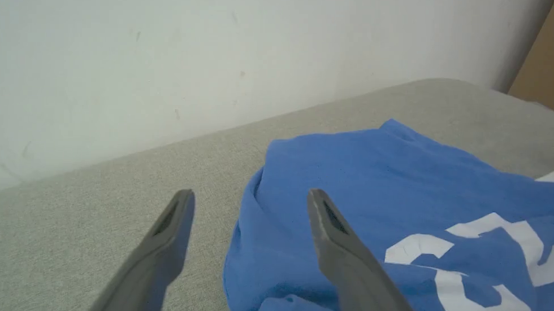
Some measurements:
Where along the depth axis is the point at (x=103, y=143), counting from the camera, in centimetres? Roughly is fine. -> 45 cm.
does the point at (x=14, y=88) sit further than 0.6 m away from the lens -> Nope.
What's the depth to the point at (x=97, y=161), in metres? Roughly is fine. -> 0.46 m.
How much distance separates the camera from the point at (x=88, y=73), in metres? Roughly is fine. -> 0.39 m.
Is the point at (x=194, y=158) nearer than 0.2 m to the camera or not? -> Nope.
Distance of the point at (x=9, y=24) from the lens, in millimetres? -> 319 mm.
